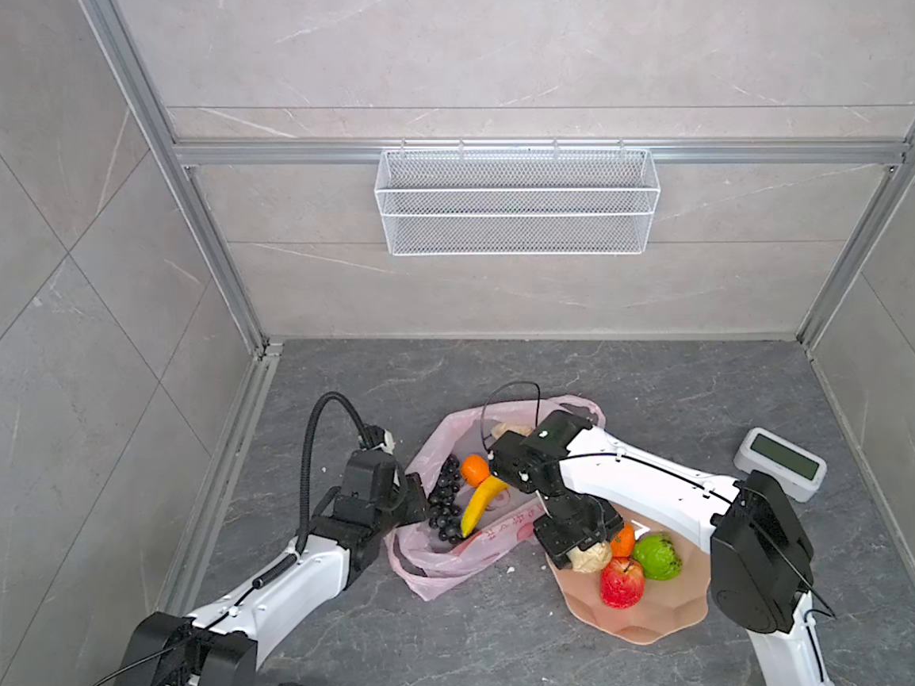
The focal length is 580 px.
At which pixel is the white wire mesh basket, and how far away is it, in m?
(427, 207), 0.901 m
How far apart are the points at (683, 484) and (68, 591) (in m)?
0.771
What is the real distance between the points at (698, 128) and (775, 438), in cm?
53.9
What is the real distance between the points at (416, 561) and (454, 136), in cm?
66.4
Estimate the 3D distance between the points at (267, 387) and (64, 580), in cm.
50.1
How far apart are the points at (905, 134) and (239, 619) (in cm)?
114.7
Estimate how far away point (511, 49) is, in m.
0.828
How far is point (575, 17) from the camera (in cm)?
79.9
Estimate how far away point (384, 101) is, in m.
0.887
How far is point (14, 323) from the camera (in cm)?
65.9
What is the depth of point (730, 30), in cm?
81.3
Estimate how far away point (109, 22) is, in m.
0.780
